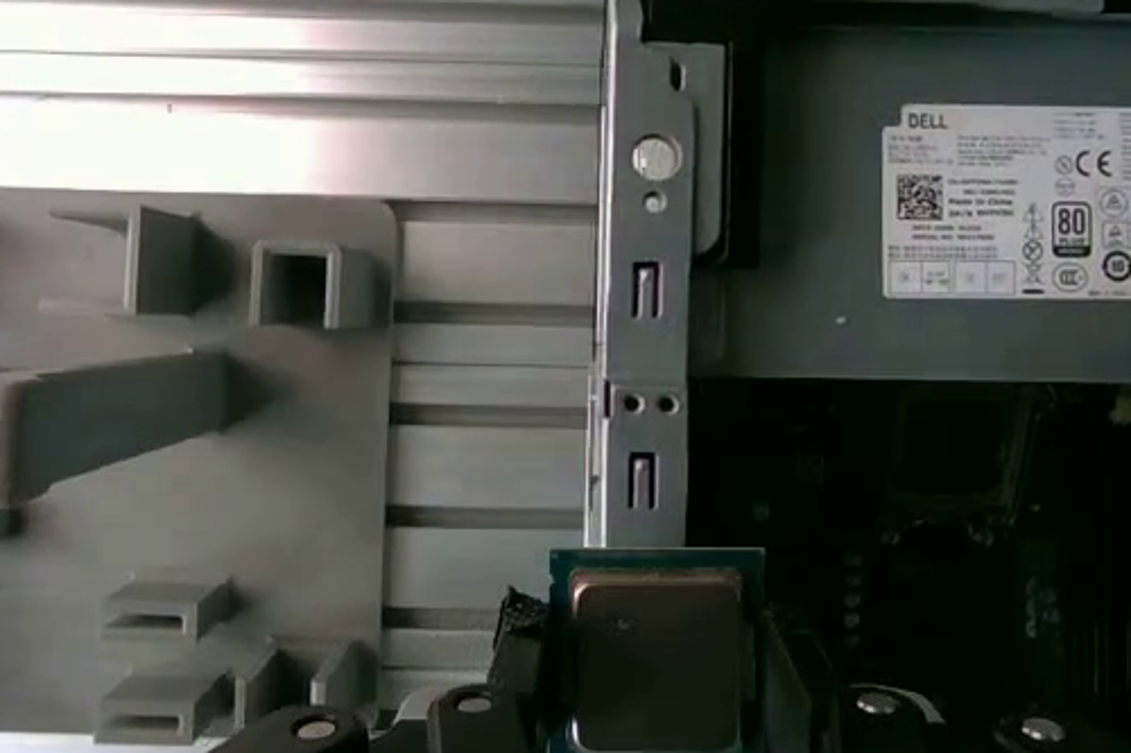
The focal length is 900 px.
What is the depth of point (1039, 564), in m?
0.33
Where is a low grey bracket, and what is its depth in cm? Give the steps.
Pixel: (150, 706)
Opposite edges: (162, 674), (162, 742)
Apparent span = 742 - 674 = 68 px
Actual span ~ 2.4 cm
Distance from the camera = focal length * actual span / apparent span = 900 * 2.4 / 68 = 31.8 cm
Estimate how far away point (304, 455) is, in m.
0.34
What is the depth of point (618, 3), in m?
0.18
